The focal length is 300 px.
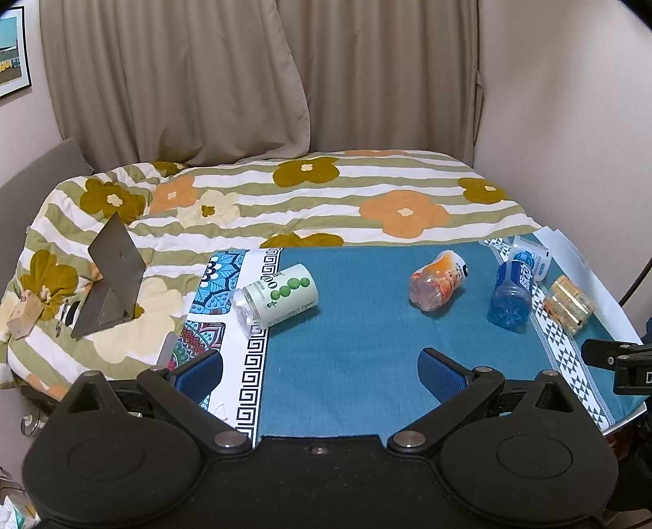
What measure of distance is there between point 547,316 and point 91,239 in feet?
4.233

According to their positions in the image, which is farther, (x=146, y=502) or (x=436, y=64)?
(x=436, y=64)

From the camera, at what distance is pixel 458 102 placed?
1256mm

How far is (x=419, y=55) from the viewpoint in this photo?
110.3cm

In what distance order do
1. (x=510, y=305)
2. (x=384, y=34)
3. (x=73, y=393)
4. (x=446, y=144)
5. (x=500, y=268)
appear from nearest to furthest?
(x=73, y=393) < (x=510, y=305) < (x=500, y=268) < (x=384, y=34) < (x=446, y=144)

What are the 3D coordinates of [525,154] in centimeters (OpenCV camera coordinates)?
(86.0, -53.8, 96.9)

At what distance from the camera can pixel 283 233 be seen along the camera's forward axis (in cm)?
90.5

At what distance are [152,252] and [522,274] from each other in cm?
100.1

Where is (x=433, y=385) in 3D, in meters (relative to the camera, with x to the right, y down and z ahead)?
(0.049, 0.045, 0.121)

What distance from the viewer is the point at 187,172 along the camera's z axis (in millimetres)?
1244

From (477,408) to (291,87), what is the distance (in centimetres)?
135.5

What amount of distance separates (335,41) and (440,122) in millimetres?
691

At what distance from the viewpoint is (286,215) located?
0.976 meters

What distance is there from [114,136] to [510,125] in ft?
6.306

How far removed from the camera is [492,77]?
0.998 m

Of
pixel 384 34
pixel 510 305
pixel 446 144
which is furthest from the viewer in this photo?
pixel 446 144

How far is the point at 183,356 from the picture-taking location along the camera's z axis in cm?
36.8

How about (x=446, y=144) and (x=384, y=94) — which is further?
(x=446, y=144)

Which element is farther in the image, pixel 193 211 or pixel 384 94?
pixel 384 94

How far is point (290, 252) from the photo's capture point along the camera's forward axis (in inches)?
20.78

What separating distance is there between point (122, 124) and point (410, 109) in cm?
149.1

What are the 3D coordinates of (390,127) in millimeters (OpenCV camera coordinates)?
(364, -802, 1395)

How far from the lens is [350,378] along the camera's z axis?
34.7cm
